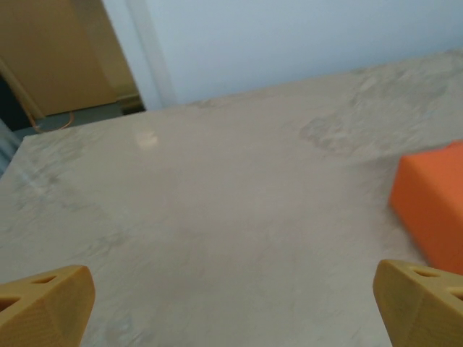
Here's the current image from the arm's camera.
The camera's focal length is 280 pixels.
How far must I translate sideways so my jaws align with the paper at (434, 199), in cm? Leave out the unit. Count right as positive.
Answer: +16.6
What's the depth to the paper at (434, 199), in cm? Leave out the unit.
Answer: 22.7
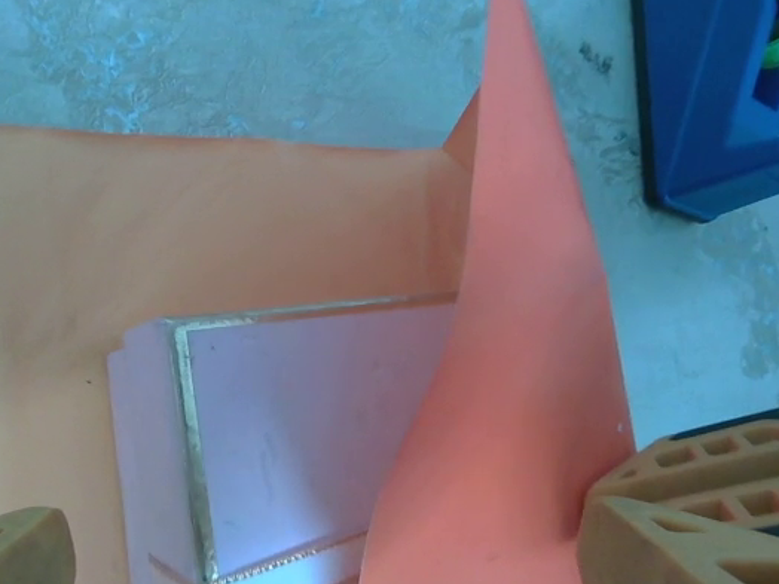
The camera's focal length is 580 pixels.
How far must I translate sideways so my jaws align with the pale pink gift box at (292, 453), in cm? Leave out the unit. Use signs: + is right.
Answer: -0.6
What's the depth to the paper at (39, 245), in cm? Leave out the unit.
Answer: 16.8
